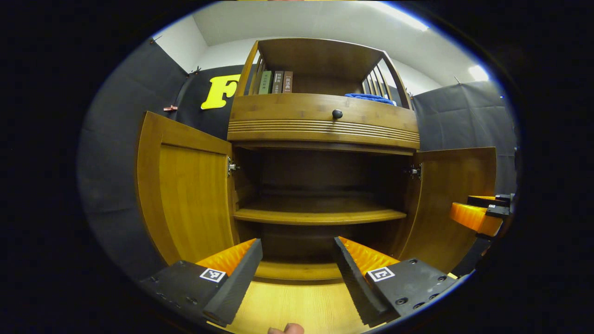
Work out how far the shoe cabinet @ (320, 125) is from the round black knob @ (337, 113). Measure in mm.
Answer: Approximately 55 millimeters
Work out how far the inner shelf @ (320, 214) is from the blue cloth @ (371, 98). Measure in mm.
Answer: Approximately 492 millimeters
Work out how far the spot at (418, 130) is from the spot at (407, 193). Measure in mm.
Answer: Approximately 228 millimeters
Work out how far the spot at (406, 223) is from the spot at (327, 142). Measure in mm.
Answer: Approximately 383 millimeters
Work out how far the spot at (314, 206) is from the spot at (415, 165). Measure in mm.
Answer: Approximately 380 millimeters
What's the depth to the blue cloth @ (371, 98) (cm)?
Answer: Approximately 43.0 centimeters
